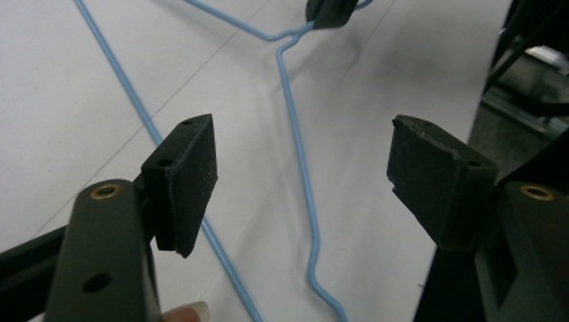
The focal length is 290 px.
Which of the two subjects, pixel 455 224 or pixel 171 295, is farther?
pixel 171 295

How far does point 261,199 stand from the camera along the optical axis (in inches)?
7.07

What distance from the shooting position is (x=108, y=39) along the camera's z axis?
210mm

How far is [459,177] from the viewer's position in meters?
0.08

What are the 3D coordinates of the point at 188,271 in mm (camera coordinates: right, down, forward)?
(-52, 60, 157)

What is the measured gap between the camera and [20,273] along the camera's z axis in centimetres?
6.3

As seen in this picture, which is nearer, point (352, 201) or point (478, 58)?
point (352, 201)

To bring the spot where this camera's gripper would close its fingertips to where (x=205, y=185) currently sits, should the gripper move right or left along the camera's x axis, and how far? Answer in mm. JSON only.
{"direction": "left", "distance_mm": 32}

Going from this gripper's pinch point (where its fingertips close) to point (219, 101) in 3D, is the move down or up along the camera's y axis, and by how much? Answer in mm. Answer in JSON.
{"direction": "up", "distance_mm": 37}

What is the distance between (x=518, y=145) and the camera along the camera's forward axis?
109.1 cm

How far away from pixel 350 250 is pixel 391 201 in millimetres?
44

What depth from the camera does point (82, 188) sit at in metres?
0.17

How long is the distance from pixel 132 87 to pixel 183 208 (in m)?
0.15

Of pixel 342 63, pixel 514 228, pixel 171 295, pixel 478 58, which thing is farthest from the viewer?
pixel 478 58

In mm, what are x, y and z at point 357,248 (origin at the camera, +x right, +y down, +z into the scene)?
(44, 53, 176)

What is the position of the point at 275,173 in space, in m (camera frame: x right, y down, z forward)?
(-0.006, 0.008, 0.188)

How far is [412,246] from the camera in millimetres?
183

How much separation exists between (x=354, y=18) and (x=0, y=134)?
0.900ft

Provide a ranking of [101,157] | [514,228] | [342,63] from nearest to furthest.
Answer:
[514,228] < [101,157] < [342,63]

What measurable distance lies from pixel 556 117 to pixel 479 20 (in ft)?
3.91

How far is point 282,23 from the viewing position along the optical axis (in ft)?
0.81

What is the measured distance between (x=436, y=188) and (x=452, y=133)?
166 millimetres

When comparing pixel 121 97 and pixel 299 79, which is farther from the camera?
pixel 299 79

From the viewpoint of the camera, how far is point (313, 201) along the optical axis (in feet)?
0.60

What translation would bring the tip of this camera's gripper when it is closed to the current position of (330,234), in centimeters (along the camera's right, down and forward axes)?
(2.3, 4.9, 7.0)

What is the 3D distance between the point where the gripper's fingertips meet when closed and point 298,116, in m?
0.11

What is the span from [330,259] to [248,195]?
0.204 feet
